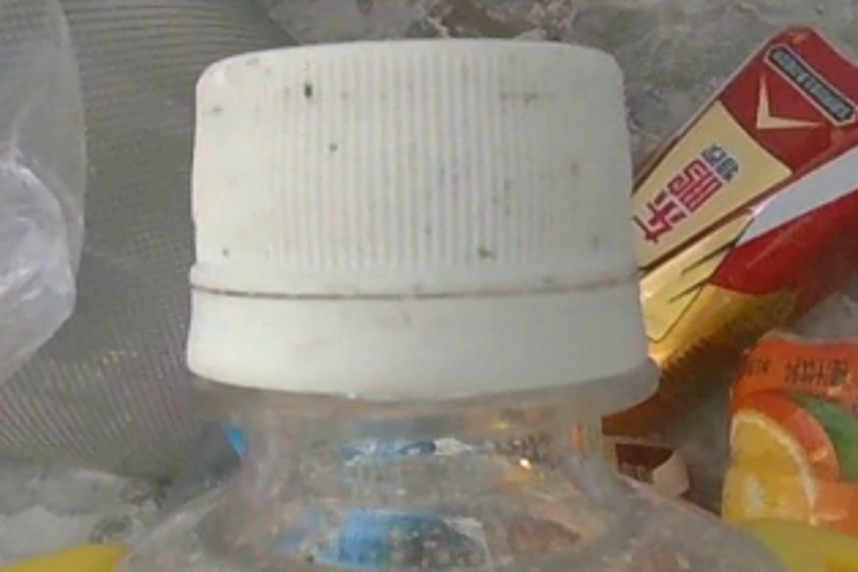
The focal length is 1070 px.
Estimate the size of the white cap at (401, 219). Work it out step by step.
True size ~ 3.3 cm
Edge pixels: (194, 215), (630, 224)
Apparent size = sqrt((630 - 194)**2 + (224 - 215)**2) = 436 px
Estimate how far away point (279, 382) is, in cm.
7.4
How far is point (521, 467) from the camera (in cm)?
7.6
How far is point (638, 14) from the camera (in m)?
0.452
